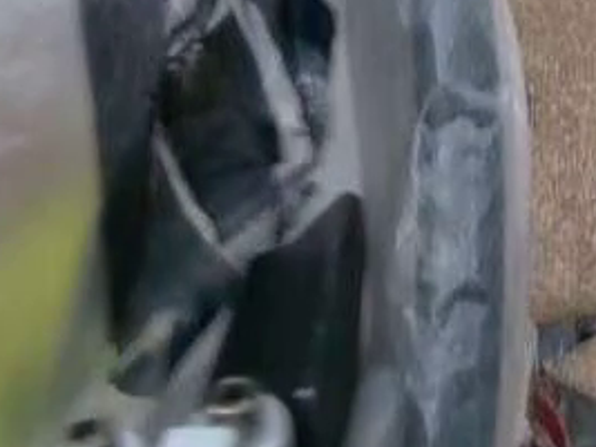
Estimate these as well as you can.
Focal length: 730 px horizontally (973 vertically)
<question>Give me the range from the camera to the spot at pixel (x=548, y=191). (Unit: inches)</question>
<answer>13 inches</answer>
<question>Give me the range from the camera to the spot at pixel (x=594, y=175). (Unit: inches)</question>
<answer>12 inches</answer>
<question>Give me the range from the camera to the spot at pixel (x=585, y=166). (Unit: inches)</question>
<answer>12 inches</answer>
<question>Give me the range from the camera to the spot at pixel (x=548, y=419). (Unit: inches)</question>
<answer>12 inches</answer>
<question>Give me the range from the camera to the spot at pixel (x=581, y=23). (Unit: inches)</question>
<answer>13 inches</answer>
